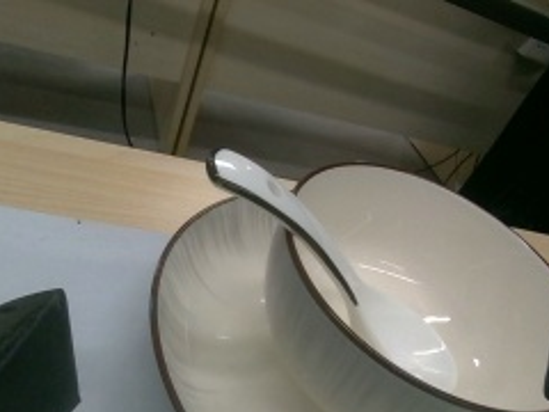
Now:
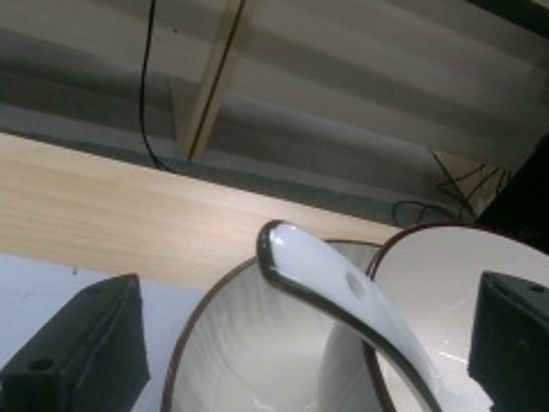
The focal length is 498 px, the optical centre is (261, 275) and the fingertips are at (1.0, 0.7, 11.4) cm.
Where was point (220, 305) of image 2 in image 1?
[193, 233]
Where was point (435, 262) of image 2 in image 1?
[350, 191]
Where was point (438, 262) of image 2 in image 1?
[352, 191]
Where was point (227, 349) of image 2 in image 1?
[200, 268]
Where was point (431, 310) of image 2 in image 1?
[351, 228]
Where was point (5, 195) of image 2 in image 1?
[16, 171]
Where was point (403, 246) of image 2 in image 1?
[323, 176]
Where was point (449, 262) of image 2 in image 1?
[361, 191]
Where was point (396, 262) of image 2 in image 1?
[317, 187]
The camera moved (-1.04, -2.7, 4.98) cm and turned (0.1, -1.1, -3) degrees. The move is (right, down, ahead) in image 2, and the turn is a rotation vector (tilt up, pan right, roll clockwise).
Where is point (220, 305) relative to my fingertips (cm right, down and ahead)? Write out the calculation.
In image 1: (193, 233)
Lens distortion: small
Without the rotation = (193, 233) rotated by (-0.1, 1.1, 3) degrees = (205, 231)
Disparity in y = 231 - 305 = -74 px
Pixels from centre = 231 - 275 = -44 px
Depth = (focal length * move down - pixels from centre * move ahead) / disparity = (498 * (-2.7) - (-44) * 4.98) / (-74) = (-1344.6 - (-219.12)) / (-74) = -1125.48 / (-74) = 15.2 cm
Right of the camera = (x - centre x) * depth / focal length = (220 - 261) * 15.2 / 498 = -1.3 cm
Down from the camera = (y - centre y) * depth / focal length = (305 - 275) * 15.2 / 498 = 0.9 cm
Offset = (right, down, depth) - fingertips = (-1.3, 0.9, 15.2) - (1.0, 0.7, 11.4) = (-2.3, 0.2, 3.8) cm
Between the fingers? no
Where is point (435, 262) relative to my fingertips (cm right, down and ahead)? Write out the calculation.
In image 1: (350, 191)
Lens distortion: small
Without the rotation = (350, 191) rotated by (-0.1, 1.1, 3) degrees = (364, 197)
Disparity in x = 364 - 435 = -71 px
Pixels from centre = 364 - 261 = 103 px
Depth = (focal length * move right - pixels from centre * move ahead) / disparity = (498 * (-1.04) - 103 * 4.98) / (-71) = (-517.92 - 512.94) / (-71) = -1030.86 / (-71) = 14.5 cm
Right of the camera = (x - centre x) * depth / focal length = (435 - 261) * 14.5 / 498 = 5.1 cm
Down from the camera = (y - centre y) * depth / focal length = (262 - 275) * 14.5 / 498 = -0.4 cm
Offset = (right, down, depth) - fingertips = (5.1, -0.4, 14.5) - (1.0, 0.7, 11.4) = (4.1, -1.1, 3.1) cm
Between the fingers? no
